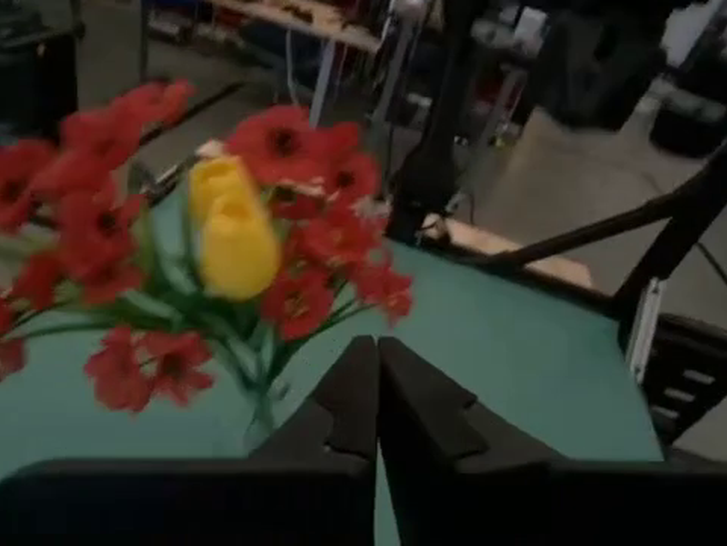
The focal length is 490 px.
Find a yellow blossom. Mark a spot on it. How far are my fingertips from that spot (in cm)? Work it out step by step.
Where the fingertips would meet: pixel (382, 363), depth ≈ 11.0 cm
Yellow blossom: pixel (234, 235), depth ≈ 19.1 cm
Forward = object depth - fingertip depth = 19.1 - 11.0 = 8.1 cm
Right of the fingertips ≈ -5.0 cm
Down from the fingertips ≈ -3.5 cm
Total distance = √(forward² + right² + down²) = √(8.1² + (-5.0)² + (-3.5)²) = 10.1 cm
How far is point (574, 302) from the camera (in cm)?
81.1
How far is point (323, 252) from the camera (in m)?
0.241
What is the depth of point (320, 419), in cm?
6.8
